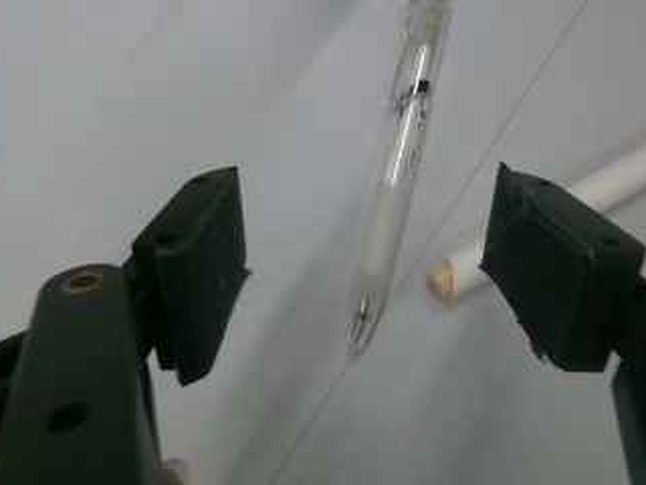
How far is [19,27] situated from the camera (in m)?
0.184

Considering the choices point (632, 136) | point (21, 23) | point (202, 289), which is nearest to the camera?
point (202, 289)

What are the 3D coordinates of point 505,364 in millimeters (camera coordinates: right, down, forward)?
(58, 39, 137)

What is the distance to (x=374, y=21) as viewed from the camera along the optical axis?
0.174 m

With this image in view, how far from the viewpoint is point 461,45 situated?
169 mm

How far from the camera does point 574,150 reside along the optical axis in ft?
0.507

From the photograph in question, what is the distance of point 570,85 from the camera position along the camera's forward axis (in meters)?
0.161

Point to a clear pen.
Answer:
(396, 172)

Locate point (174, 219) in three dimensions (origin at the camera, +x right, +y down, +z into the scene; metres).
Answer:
(-0.029, -0.005, 0.087)

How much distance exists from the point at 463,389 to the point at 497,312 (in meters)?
0.027

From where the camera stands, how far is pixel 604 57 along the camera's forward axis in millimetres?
164

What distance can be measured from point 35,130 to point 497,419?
0.195 meters

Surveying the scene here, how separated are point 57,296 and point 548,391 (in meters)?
0.135

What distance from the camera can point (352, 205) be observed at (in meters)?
0.155

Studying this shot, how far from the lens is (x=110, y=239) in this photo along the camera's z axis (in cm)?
15.7

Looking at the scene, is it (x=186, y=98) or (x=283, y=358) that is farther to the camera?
(x=186, y=98)

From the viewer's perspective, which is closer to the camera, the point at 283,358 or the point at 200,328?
the point at 200,328
